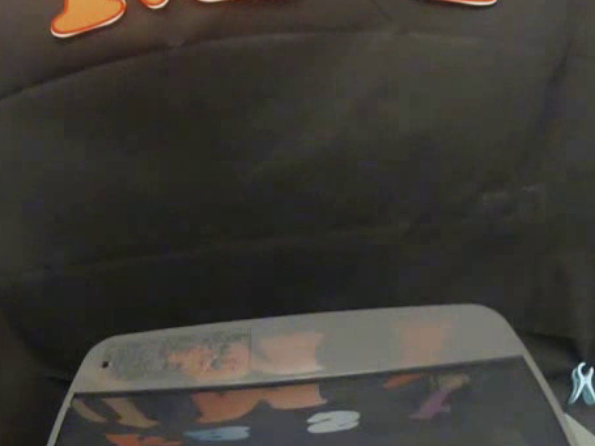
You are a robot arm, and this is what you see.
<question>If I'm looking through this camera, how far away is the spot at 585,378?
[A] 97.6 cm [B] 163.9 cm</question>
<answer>A</answer>
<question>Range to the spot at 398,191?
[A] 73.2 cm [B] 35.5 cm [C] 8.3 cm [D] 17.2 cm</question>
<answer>A</answer>
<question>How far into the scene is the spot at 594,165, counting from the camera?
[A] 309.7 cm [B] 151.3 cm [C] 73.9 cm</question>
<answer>C</answer>
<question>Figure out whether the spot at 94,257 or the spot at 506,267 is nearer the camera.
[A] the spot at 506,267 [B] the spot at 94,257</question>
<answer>B</answer>
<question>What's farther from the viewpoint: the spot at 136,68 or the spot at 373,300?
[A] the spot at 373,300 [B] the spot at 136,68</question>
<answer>A</answer>
